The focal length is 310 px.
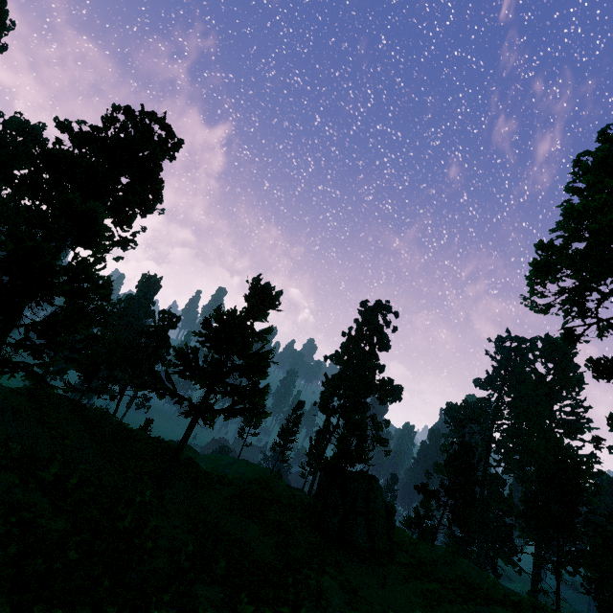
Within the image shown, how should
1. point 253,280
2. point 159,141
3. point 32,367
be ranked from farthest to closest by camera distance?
point 159,141 > point 253,280 > point 32,367

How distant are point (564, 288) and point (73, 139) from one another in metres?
36.6

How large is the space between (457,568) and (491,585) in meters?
1.61

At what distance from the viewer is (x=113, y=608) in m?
6.48

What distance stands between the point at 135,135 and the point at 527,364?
88713mm

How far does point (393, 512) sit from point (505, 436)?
68249mm

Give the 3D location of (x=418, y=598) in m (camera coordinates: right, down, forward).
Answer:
(4.89, 12.77, 13.42)

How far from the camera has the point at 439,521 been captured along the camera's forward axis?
4534 cm

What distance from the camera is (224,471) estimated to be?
205 ft

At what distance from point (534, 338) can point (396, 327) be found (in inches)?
1598

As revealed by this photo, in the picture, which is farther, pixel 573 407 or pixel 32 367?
pixel 573 407

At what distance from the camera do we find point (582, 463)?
4547cm

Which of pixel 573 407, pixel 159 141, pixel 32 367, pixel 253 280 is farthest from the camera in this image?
pixel 573 407

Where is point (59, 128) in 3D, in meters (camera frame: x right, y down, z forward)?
(-18.62, -13.41, 23.14)

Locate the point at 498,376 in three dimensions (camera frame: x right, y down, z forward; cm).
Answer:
(4605, 1688, 7350)

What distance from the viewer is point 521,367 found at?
72625 mm

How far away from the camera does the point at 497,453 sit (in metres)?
75.1

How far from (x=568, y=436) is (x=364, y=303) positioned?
5534 centimetres

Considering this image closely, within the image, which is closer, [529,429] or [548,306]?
[548,306]

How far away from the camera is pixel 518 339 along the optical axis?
75.8 meters

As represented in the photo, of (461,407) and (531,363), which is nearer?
(461,407)

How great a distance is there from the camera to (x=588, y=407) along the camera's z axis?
229ft

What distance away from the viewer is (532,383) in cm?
6994
